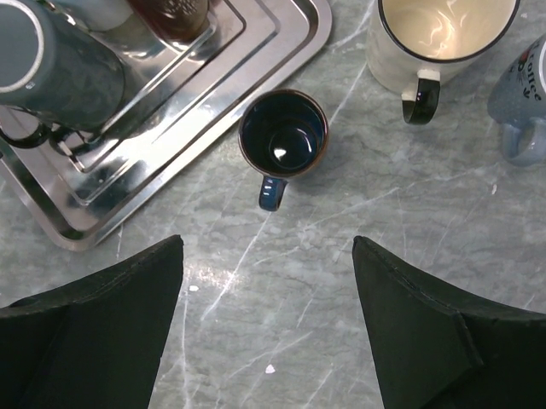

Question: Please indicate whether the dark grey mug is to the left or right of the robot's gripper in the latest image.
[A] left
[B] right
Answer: A

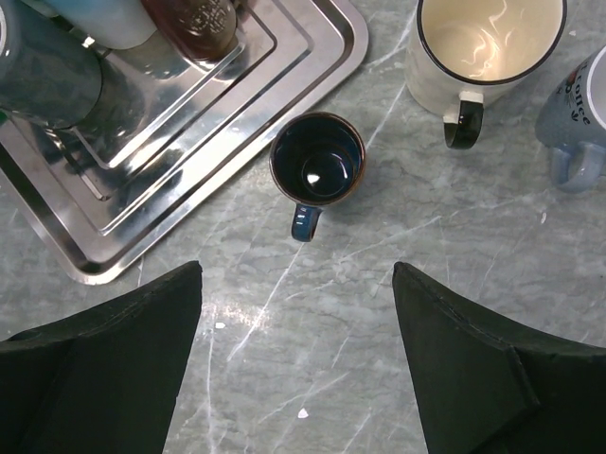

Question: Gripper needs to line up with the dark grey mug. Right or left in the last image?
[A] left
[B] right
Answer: B

